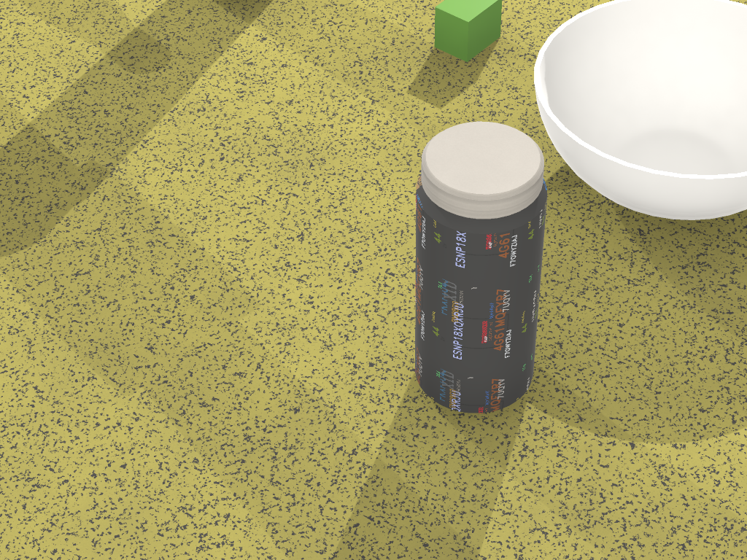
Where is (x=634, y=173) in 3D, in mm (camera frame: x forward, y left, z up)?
(872, -139, 57)

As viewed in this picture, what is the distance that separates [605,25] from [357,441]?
12.67 inches

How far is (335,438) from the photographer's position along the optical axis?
2.701 feet

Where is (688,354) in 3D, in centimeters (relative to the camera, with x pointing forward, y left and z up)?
(86.2, -16.6, -3.9)

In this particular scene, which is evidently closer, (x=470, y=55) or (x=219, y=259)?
(x=219, y=259)

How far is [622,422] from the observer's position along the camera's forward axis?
82.8cm

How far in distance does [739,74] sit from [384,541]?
0.39 m

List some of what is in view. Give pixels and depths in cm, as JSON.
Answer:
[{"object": "block", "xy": [467, 26], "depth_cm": 103.3}, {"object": "jar", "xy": [478, 265], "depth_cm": 75.6}]

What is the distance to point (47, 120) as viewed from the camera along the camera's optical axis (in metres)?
1.01

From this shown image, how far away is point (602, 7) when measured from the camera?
0.98 meters

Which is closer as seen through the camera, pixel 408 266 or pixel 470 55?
pixel 408 266

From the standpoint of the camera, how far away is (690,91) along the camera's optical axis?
1.00 metres

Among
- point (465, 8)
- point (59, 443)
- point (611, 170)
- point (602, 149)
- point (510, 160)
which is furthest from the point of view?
point (465, 8)

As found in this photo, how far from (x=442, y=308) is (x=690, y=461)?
14.8cm

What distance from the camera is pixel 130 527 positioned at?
0.79 metres

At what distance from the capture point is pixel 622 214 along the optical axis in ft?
3.10

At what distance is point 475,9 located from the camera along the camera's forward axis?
1.04m

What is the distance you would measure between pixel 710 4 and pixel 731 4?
0.01m
